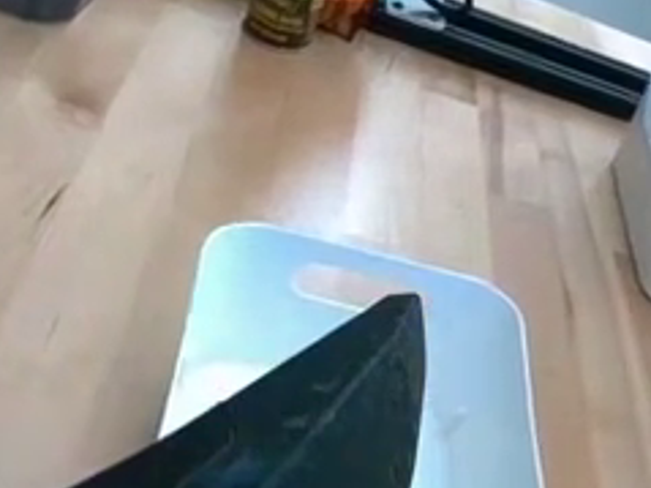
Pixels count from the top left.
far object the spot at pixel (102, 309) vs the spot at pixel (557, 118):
the spot at pixel (557, 118)
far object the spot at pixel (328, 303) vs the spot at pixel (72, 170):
the spot at pixel (72, 170)
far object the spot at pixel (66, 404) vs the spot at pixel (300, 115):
the spot at pixel (300, 115)
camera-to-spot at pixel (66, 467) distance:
37.5 centimetres
